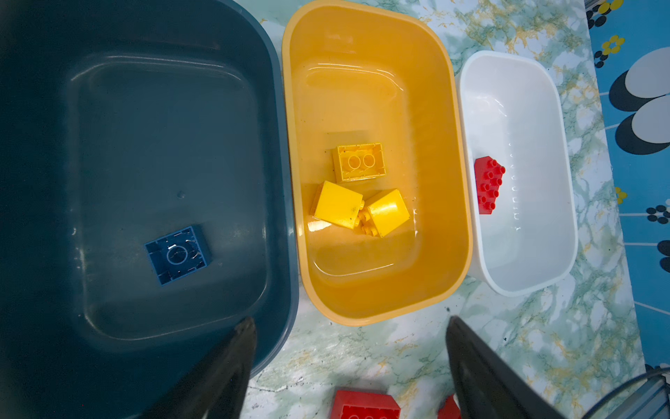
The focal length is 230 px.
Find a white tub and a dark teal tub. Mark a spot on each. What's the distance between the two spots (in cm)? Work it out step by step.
White tub: at (525, 108), depth ~ 31.5 cm
Dark teal tub: at (276, 145), depth ~ 17.7 cm
Offset across the image ~ 30.1 cm
Depth offset = 31.5 - 17.7 = 13.8 cm
Total distance = sqrt(offset across the image**2 + depth offset**2) = sqrt(30.1**2 + 13.8**2) = 33.1 cm
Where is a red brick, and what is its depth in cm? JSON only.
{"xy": [489, 185], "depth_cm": 29.1}
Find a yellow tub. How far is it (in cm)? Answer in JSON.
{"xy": [362, 91], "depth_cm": 26.3}
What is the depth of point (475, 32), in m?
0.340
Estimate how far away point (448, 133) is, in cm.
23.3
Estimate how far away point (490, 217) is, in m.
0.319
